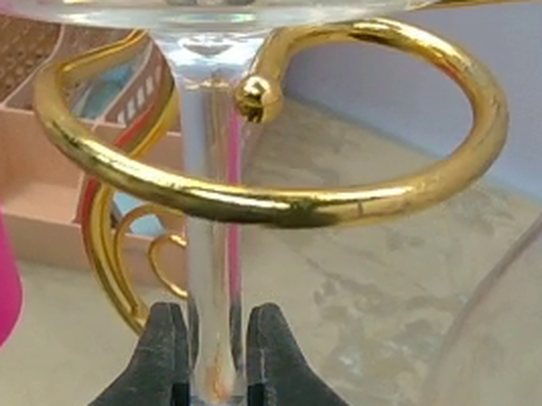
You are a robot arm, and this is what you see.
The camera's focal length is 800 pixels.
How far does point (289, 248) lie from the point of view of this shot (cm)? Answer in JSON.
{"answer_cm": 59.9}

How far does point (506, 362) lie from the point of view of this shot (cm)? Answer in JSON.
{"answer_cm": 23.4}

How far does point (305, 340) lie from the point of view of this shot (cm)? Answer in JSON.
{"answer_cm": 52.4}

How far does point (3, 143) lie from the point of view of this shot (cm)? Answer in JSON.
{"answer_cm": 58.6}

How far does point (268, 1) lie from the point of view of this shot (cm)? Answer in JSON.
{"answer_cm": 9.4}

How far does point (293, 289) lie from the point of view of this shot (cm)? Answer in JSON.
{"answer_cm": 56.3}

